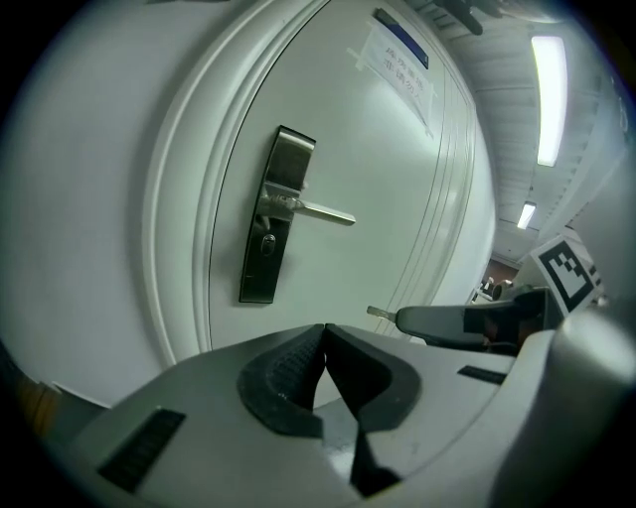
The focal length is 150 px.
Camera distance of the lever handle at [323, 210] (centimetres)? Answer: 21.8
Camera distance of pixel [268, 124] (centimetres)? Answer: 19.5
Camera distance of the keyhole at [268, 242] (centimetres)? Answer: 25.2
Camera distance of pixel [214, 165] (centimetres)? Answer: 17.9
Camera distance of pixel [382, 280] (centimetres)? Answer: 45.2
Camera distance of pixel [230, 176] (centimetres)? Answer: 20.0
